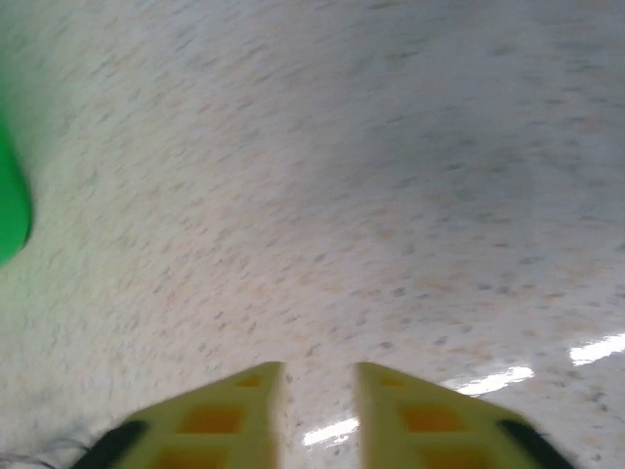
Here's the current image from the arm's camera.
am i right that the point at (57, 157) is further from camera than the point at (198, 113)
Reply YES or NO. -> YES
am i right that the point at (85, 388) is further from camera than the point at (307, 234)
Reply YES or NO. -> YES
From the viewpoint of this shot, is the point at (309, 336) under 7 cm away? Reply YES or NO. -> NO
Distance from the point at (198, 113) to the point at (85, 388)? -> 18.0 cm or so.
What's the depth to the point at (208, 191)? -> The camera is 17.3 cm from the point at (208, 191).
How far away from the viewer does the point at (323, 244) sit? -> Its depth is about 15.5 cm.
